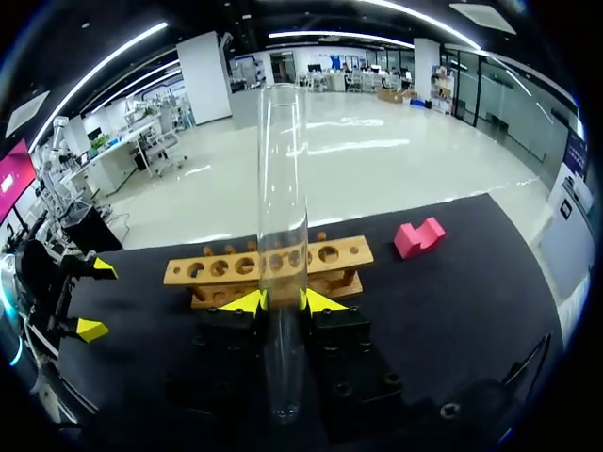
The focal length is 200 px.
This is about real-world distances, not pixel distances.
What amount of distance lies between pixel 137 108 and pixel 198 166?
2.536 metres

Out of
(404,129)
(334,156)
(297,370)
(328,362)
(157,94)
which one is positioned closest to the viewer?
(328,362)

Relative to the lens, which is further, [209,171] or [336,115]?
[336,115]

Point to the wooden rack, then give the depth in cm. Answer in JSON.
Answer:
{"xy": [268, 268], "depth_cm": 8.8}

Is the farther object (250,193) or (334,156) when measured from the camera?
(334,156)

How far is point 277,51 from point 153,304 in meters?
6.459

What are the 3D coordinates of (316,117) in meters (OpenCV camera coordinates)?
(0.506, -1.949, 3.423)

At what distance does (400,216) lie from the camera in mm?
344

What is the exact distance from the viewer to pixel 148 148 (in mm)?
2447

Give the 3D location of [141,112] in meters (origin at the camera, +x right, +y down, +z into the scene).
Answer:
(-3.142, -2.280, 2.902)

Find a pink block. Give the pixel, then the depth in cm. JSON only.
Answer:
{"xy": [419, 234], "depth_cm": 27.3}

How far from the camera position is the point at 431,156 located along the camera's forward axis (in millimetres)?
2163

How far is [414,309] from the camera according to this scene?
21.3 centimetres

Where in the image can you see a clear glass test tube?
[283, 188]

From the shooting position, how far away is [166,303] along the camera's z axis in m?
0.252

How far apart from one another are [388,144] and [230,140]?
2.476 metres

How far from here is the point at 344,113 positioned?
3515 millimetres

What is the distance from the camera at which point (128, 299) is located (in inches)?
9.95

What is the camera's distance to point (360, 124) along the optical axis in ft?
9.942

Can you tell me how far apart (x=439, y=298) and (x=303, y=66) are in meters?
6.475
